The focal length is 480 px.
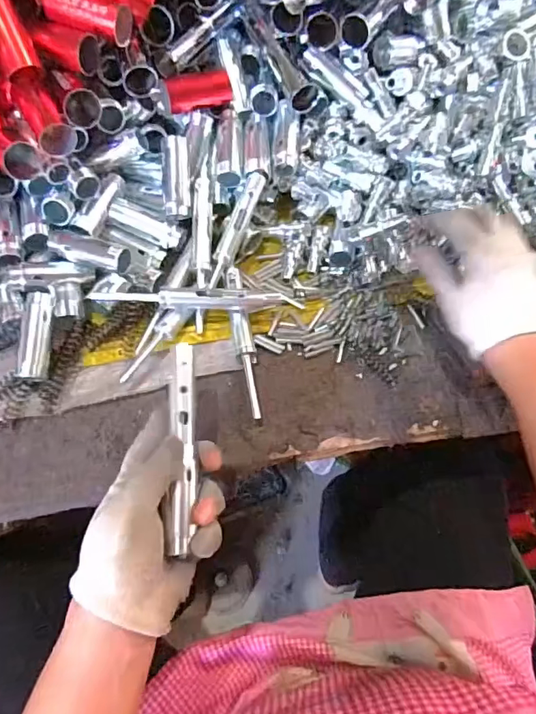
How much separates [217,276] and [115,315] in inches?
3.77

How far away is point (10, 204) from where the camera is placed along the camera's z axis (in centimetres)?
42.8

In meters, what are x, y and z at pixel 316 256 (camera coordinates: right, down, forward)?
(0.047, -0.097, 0.461)

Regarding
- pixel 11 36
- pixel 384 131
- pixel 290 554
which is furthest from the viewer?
pixel 290 554

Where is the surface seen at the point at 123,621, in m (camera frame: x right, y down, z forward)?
(-0.080, 0.147, 0.266)

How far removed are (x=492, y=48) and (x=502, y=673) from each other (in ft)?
1.989

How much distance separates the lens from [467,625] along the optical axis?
0.462 m

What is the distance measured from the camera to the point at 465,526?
2.037 ft

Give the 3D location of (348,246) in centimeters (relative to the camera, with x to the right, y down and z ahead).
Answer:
(7.6, -10.6, 45.7)

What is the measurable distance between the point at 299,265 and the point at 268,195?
0.279ft

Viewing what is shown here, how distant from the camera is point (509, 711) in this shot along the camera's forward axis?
245 millimetres

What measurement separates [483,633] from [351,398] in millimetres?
273

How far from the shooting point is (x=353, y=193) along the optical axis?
0.471 metres

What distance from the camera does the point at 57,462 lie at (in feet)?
1.236

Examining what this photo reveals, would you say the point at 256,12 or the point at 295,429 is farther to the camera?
the point at 256,12

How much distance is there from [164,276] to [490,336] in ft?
0.898

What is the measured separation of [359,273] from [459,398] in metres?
0.146

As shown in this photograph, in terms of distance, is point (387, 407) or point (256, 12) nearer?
point (387, 407)

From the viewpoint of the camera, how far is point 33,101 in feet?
1.266

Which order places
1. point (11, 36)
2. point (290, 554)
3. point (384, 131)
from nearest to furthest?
point (11, 36)
point (384, 131)
point (290, 554)

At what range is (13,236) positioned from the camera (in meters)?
0.417

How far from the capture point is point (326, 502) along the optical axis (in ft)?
2.813

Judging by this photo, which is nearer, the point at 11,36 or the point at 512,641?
the point at 11,36
